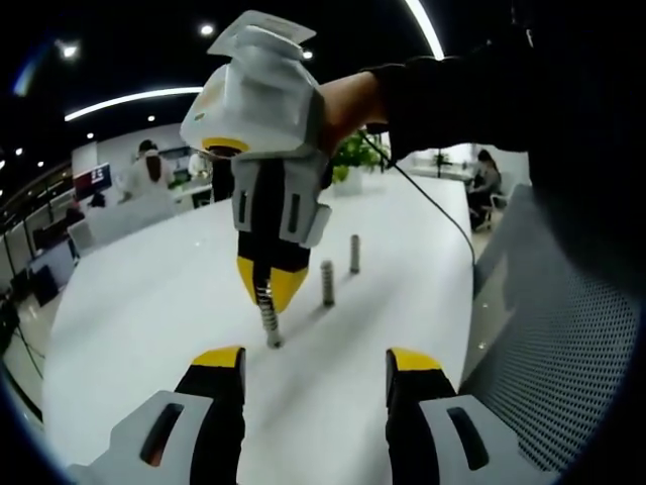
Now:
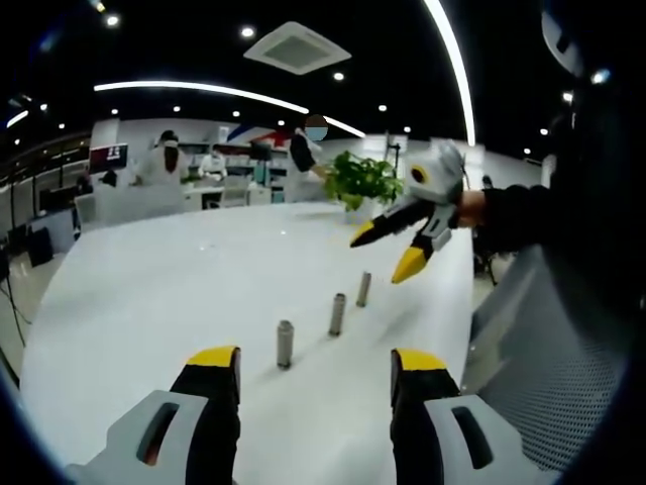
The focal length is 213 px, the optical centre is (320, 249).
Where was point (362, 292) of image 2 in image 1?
[354, 257]
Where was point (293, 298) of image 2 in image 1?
hidden
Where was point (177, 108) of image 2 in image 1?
[151, 118]
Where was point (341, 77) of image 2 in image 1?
[310, 55]
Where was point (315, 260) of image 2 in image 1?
hidden
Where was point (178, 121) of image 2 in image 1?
[154, 130]
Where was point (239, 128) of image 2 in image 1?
hidden
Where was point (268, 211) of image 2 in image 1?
hidden
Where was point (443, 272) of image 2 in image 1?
[438, 229]
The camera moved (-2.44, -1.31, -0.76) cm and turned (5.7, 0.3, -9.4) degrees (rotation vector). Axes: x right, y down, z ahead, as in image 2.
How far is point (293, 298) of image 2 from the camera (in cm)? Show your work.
In image 1: hidden, so can't triangulate
Depth ~ 33.4 cm
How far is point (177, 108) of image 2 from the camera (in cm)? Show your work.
In image 1: (151, 118)
Lens distortion: too large to triangulate
Depth ~ 301.9 cm
